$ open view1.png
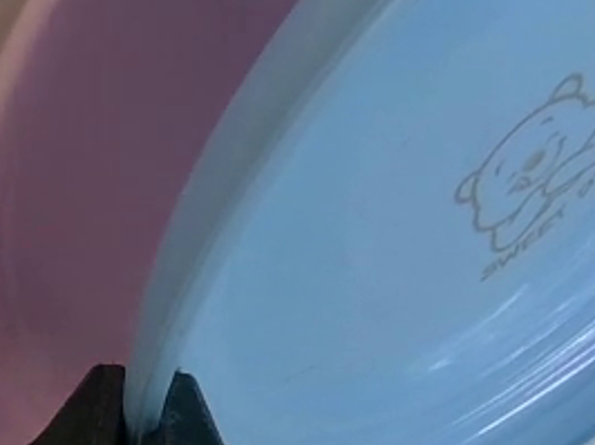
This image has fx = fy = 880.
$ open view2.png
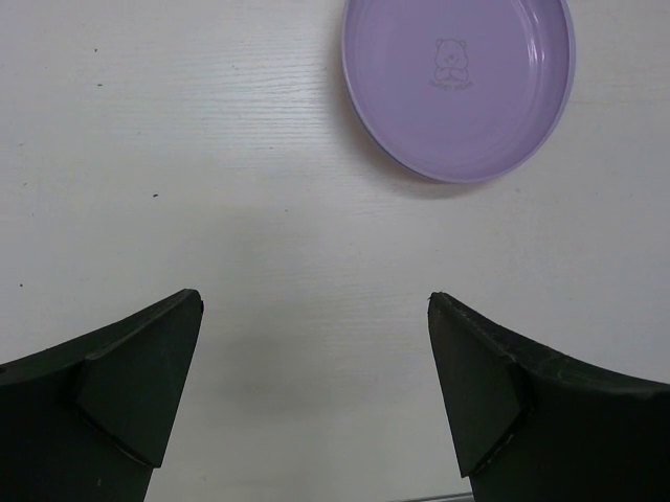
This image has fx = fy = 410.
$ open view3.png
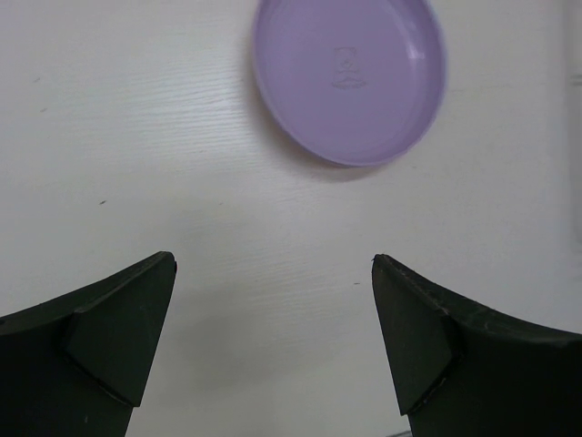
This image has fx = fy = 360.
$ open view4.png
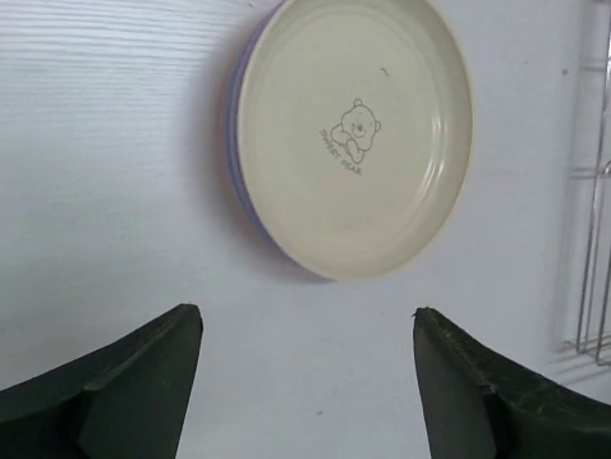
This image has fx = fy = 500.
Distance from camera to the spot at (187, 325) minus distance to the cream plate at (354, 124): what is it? -21.4 cm
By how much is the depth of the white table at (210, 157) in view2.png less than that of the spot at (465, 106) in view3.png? 5.2 cm
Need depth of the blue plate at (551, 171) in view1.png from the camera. 18.8 cm
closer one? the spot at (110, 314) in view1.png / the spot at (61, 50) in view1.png the spot at (61, 50) in view1.png
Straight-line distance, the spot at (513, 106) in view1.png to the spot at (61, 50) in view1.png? 8.3 cm
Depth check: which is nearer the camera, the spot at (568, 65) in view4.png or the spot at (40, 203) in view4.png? the spot at (40, 203) in view4.png
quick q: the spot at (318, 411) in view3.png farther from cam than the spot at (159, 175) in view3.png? yes
